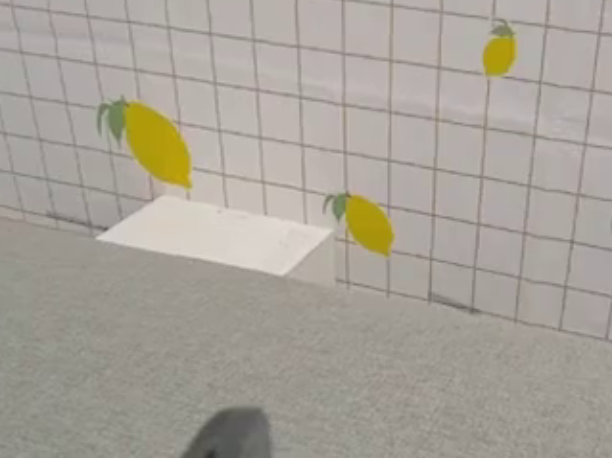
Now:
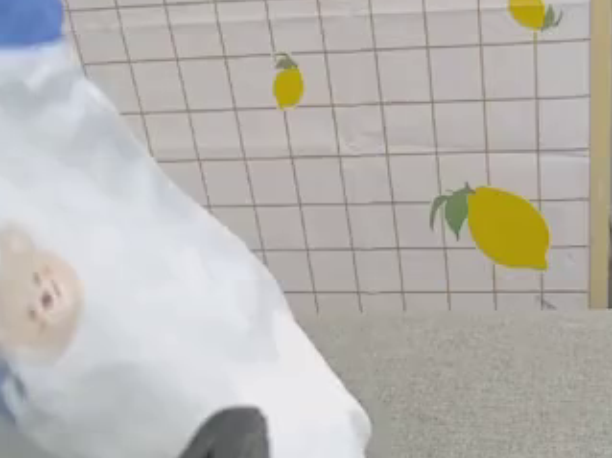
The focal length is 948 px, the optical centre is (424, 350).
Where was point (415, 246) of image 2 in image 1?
[591, 243]
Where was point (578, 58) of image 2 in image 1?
out of view
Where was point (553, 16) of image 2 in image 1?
out of view
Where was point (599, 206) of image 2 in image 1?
out of view
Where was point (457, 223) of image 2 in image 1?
out of view
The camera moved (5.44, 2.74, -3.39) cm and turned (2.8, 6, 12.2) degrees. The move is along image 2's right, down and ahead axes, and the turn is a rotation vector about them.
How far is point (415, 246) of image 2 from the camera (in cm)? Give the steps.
Same point in image 1: (591, 243)
Lens distortion: small
With the camera's turn undone = (591, 243) rotated by (-2.8, -6, -12.2) degrees = (469, 269)
Disparity in x = 469 − 415 = 54 px
Pixels from centre = 469 − 424 = 45 px
Depth = (focal length × move right − pixels from centre × move ahead) / disparity = (948 × 5.44 − 45 × (-3.39)) / 54 = (5157.12 − (-152.55)) / 54 = 5309.67 / 54 = 98.3 cm
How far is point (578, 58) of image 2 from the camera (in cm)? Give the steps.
Same point in image 1: out of view, so can't triangulate
Estimated depth ≈ 87.6 cm
